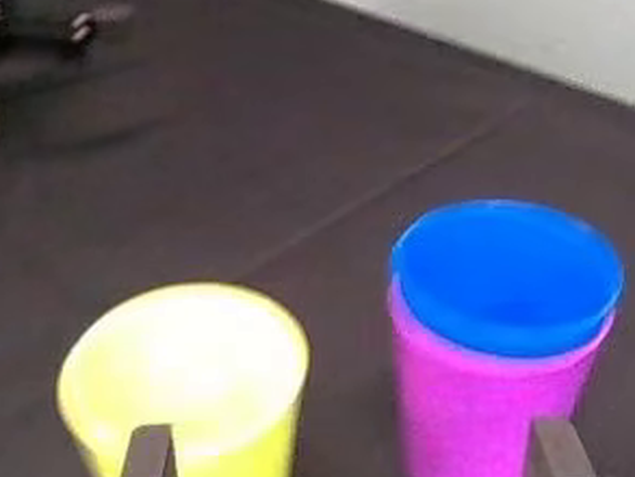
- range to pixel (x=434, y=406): 24.8 cm
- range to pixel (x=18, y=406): 32.6 cm
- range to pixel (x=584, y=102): 53.4 cm
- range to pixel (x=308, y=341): 35.8 cm
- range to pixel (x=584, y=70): 85.8 cm
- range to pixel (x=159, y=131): 50.9 cm
